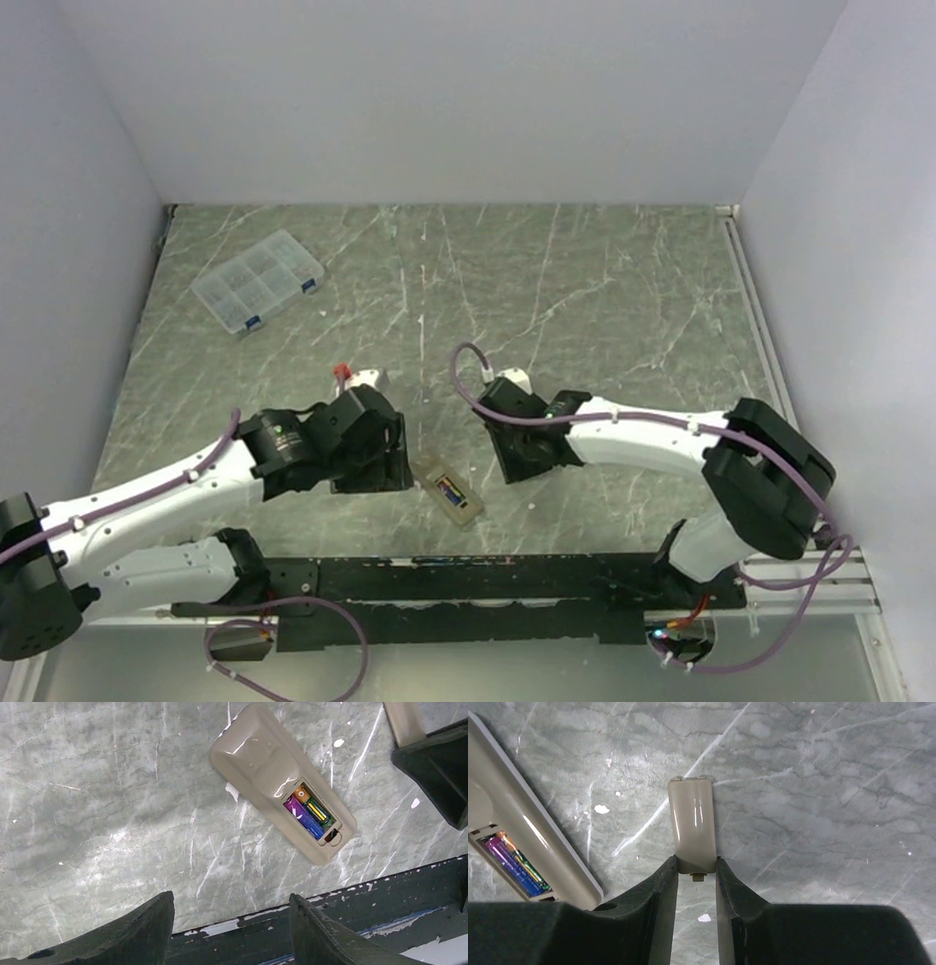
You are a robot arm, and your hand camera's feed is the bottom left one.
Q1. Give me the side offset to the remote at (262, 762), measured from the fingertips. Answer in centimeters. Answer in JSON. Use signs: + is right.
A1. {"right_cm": 1.7}

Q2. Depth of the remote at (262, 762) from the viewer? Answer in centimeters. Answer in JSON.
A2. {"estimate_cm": 19.2}

